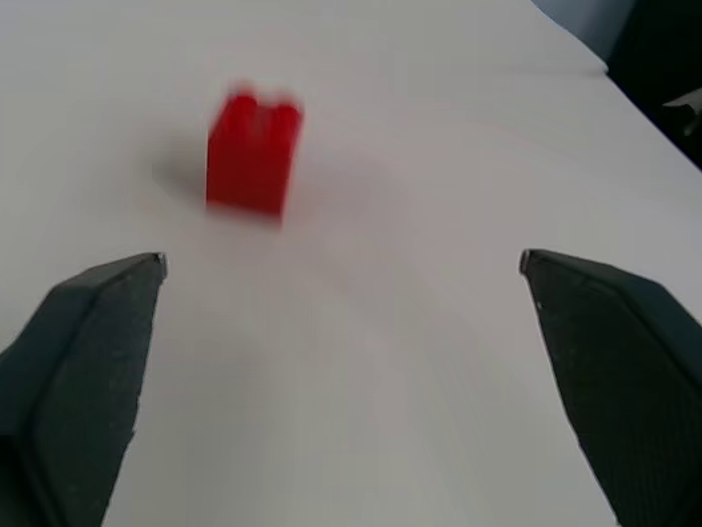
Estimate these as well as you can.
Operator: Camera-to-point 244,116 range, in centimetres? Spell it out.
Robot: Twenty centimetres
Operator: Camera-to-point 151,262 range, in centimetres? Spell it out.
Robot: Ten centimetres
Operator: Camera-to-point 624,371 range, in centimetres? Spell it out.
Robot: Seven centimetres
Operator: Camera-to-point 255,136 range, in centimetres? Spell it out.
Robot: Nineteen centimetres
Operator: Camera-to-point 91,483 range, in centimetres? Spell it out.
Robot: Seven centimetres
Operator: Camera-to-point 664,336 range, in centimetres? Spell it out.
Robot: Seven centimetres
Operator: how far is point 664,336 from point 244,116 in real life
I need it in centimetres. Spell it out.
Robot: Sixteen centimetres
